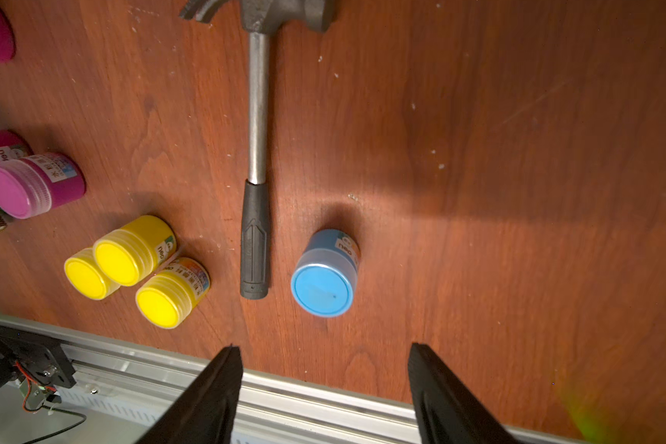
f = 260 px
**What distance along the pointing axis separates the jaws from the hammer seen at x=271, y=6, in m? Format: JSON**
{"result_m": 0.060}

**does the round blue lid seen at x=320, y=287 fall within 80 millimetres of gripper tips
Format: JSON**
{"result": true}

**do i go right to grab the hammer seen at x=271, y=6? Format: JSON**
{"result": false}

